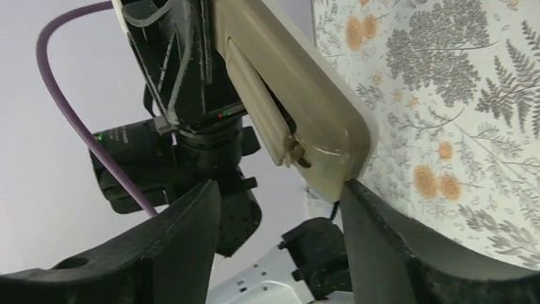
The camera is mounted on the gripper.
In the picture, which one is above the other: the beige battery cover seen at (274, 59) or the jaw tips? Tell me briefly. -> In the picture, the beige battery cover seen at (274, 59) is above the jaw tips.
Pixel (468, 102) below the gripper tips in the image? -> No.
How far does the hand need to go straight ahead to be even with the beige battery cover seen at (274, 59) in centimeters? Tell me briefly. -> Approximately 4.0 centimeters.
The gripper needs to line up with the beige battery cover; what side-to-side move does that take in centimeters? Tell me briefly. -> 0.2 centimeters left, more or less.
